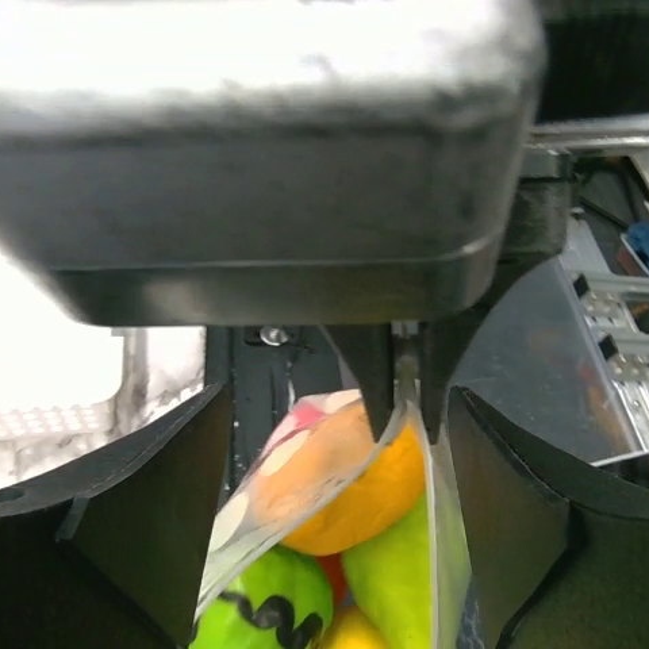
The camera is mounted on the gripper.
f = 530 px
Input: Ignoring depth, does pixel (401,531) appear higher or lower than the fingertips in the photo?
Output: Pixel (401,531) is lower in the photo.
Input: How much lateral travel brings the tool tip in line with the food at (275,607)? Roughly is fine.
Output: It's 3 centimeters to the left.
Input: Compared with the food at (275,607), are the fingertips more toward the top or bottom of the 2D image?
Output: The fingertips are closer to the top edge than the food at (275,607).
